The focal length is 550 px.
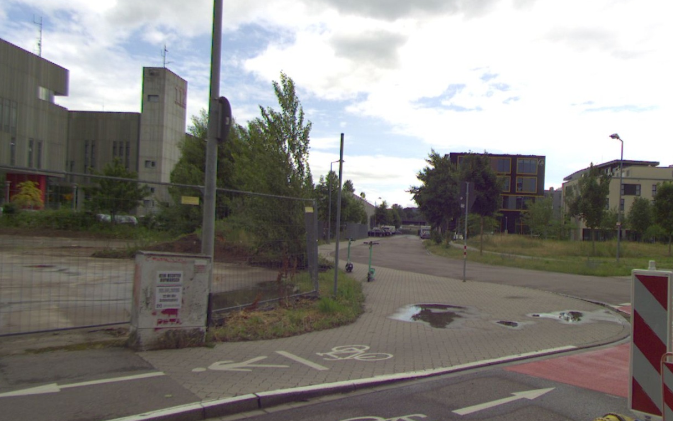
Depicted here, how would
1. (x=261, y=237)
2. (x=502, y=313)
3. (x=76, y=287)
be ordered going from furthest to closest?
(x=261, y=237), (x=76, y=287), (x=502, y=313)

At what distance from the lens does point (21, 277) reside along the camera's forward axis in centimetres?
1371

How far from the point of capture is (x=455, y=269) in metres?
22.5

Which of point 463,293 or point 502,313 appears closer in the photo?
point 502,313

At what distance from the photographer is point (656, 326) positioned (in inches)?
381

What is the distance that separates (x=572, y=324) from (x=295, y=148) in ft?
36.1

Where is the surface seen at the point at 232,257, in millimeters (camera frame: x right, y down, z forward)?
(-3981, 1749, 21641)

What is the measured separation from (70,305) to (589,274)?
67.4 feet

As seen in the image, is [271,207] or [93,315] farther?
[271,207]

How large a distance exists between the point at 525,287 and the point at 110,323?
483 inches

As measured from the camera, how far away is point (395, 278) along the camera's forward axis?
1776 centimetres

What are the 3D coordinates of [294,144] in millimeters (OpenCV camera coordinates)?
(-1344, -2075, 18355)

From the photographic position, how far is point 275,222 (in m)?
19.1

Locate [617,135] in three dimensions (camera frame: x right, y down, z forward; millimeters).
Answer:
(16160, -4178, 30453)

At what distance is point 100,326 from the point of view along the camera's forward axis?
779 cm

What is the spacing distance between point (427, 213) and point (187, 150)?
24419mm

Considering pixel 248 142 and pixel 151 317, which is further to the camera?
pixel 248 142

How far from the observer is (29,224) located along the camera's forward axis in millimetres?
46044

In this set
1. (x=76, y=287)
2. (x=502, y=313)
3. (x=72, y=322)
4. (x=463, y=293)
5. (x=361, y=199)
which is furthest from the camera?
(x=361, y=199)

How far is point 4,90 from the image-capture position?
78.1 m

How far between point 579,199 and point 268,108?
31.2 meters

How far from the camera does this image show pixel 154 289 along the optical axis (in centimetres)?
645

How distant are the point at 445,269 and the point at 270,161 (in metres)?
8.74
